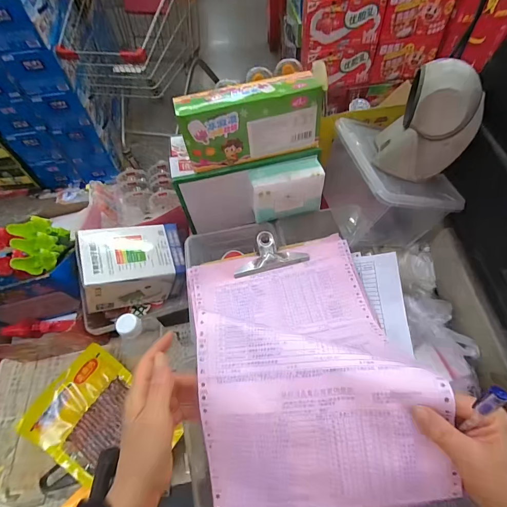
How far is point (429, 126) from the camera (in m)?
0.386
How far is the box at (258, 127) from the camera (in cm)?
48.8
